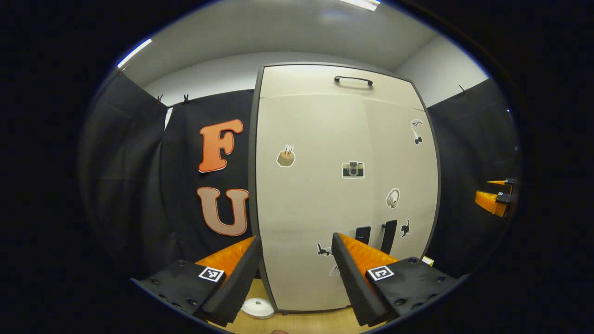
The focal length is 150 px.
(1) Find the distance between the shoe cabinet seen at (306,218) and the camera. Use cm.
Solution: approximately 29.2 centimeters
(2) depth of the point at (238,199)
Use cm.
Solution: approximately 71.2 centimeters
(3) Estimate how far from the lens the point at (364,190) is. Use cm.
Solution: approximately 29.3 centimeters
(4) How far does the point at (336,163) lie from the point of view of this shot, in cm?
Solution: approximately 30.7 centimeters
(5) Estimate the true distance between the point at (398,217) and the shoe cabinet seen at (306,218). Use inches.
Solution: approximately 8.7 inches
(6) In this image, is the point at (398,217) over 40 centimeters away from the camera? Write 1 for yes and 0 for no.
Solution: 0
